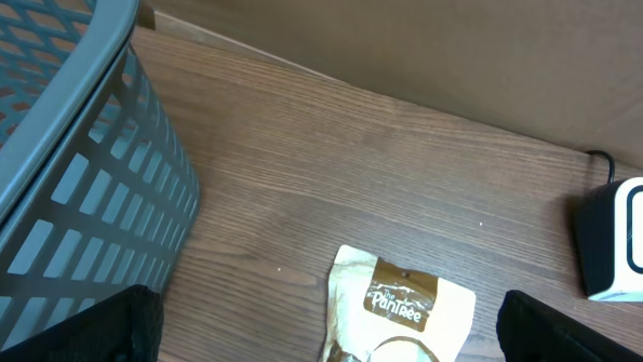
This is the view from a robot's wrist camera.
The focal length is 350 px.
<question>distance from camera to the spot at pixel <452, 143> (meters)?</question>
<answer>0.448</answer>
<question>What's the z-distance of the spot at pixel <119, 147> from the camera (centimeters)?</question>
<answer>21.6</answer>
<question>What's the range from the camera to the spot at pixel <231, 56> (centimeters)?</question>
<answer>49.6</answer>
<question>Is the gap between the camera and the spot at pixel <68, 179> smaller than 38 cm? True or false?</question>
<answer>true</answer>
